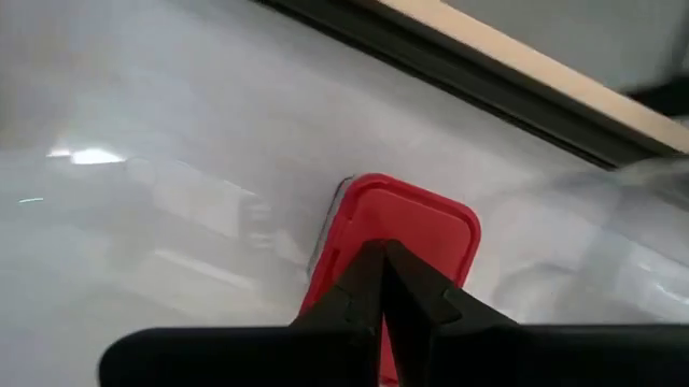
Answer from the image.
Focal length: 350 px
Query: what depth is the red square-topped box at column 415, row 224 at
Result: 11.6 centimetres
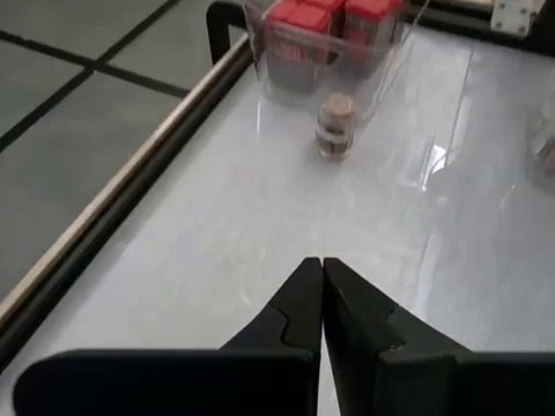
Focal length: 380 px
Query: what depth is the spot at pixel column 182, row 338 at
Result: 29.9 centimetres
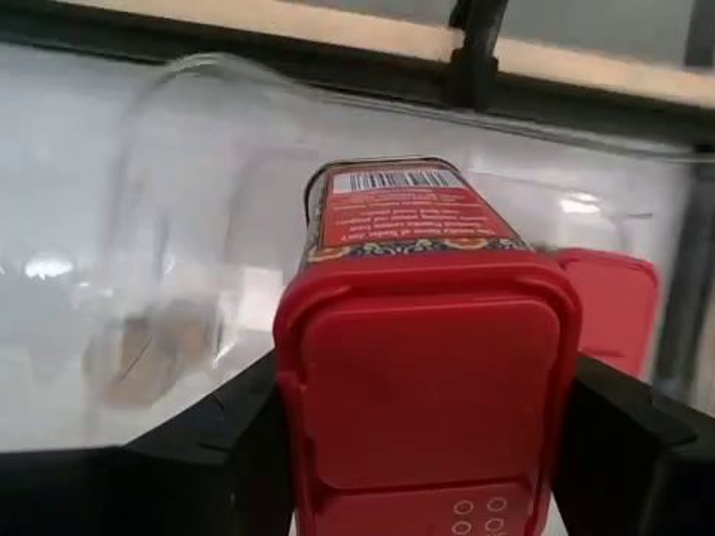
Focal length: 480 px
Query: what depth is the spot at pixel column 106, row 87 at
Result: 26.8 centimetres
